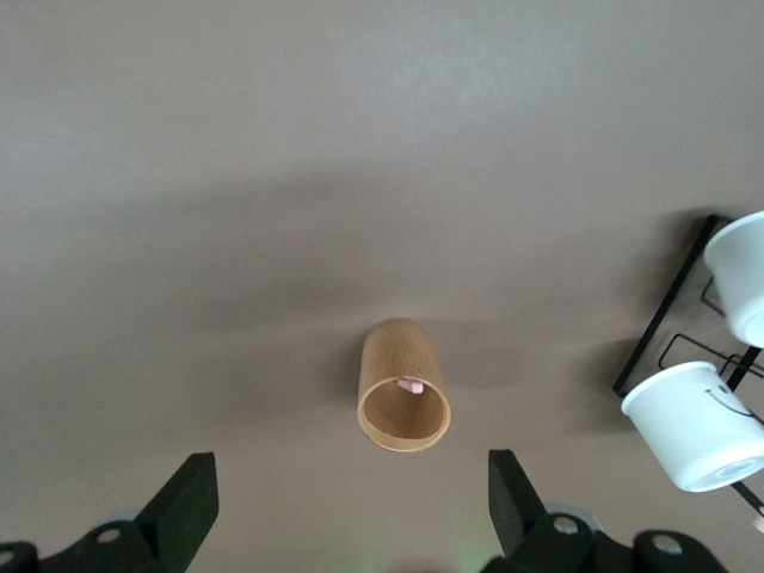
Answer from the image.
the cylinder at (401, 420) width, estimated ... 7.5 centimetres
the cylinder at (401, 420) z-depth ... 46.1 centimetres
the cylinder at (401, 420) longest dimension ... 13.8 centimetres
